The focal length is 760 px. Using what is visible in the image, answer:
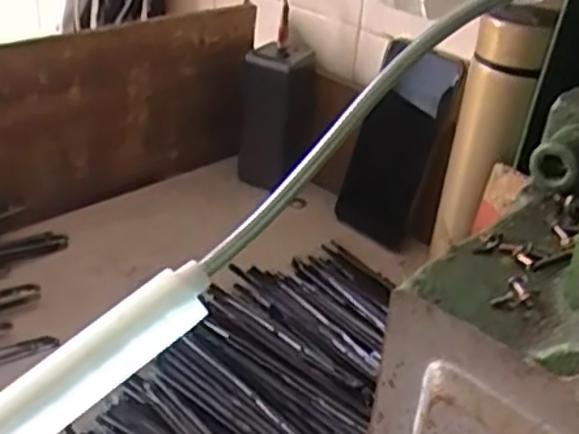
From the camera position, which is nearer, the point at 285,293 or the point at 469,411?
the point at 469,411

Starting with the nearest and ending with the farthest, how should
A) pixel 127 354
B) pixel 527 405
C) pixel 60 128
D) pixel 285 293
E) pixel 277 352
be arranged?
pixel 527 405 < pixel 127 354 < pixel 277 352 < pixel 285 293 < pixel 60 128

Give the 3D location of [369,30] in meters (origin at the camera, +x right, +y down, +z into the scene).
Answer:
(0.069, -0.161, 0.660)

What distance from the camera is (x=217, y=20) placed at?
70.0 centimetres

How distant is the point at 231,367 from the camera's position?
0.475 meters

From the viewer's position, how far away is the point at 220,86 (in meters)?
0.720

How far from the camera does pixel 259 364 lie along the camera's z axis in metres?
0.480

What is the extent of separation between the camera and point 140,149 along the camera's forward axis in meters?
0.713

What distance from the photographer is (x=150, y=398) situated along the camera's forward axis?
45.6 cm

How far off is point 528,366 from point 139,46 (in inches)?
22.12

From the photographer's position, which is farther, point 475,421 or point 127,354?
point 127,354

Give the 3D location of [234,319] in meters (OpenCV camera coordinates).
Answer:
(-0.037, 0.069, 0.507)

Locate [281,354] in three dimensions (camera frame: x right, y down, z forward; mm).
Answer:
(-5, 89, 491)

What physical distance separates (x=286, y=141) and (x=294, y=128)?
0.61 inches

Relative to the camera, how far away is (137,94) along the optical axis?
26.14 inches

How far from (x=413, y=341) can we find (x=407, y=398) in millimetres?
15

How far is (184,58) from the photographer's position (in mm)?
682

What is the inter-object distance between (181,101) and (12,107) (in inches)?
6.30

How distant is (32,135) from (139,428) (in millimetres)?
291

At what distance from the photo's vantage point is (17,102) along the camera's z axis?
602 mm

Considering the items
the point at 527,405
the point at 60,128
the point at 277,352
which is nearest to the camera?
the point at 527,405

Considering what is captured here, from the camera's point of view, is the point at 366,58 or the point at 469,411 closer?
the point at 469,411
